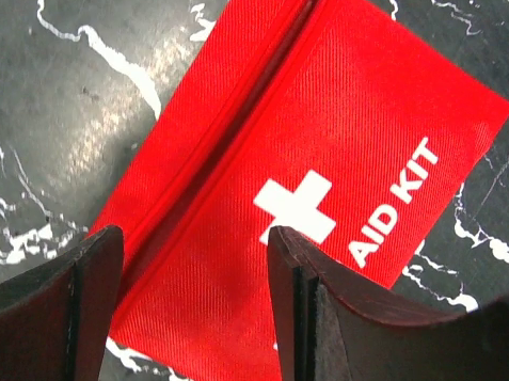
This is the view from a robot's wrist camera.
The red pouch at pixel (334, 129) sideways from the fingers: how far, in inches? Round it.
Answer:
Right: 2 in.
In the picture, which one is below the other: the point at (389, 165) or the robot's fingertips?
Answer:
The robot's fingertips.
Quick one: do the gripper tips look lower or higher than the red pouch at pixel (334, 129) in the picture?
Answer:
Lower.
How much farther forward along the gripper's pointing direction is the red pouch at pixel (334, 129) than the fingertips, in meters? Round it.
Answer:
0.04 m.
